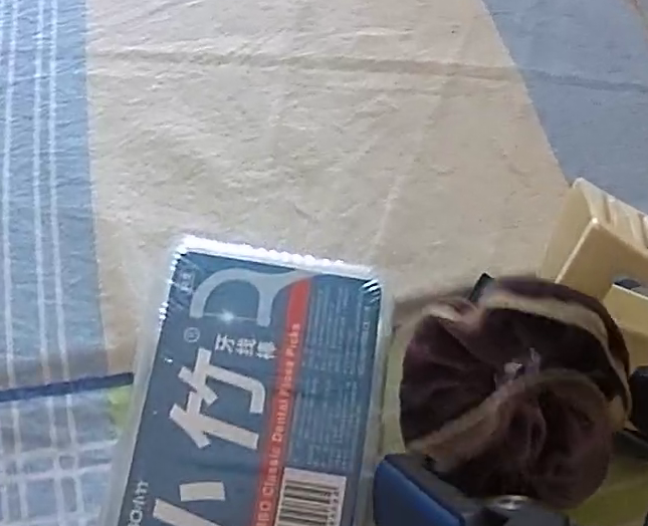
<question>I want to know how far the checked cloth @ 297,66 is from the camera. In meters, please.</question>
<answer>Estimated at 0.235 meters.</answer>
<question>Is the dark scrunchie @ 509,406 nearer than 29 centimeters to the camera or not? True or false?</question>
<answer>True.</answer>
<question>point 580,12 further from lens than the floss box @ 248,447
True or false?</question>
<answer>True.</answer>
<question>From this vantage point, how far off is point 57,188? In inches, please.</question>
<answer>8.1 inches, roughly.</answer>
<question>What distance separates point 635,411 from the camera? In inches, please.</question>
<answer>Close to 6.4 inches.</answer>
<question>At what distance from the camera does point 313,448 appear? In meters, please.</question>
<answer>Around 0.151 meters.</answer>
